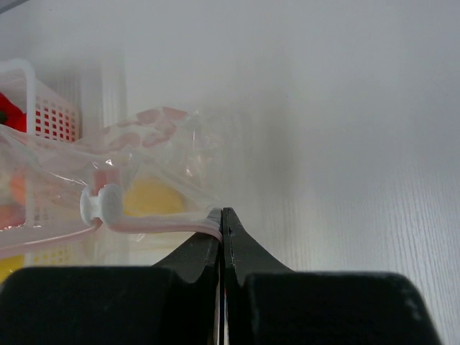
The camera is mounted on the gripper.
**Would the yellow fruit near [149, 197] be left of centre in a horizontally flipped copy of this image?**
no

**Suppose the picture is rotated 360 degrees. Which side of the gripper would the yellow fruit near [149, 197] then be on, right or left?**
left

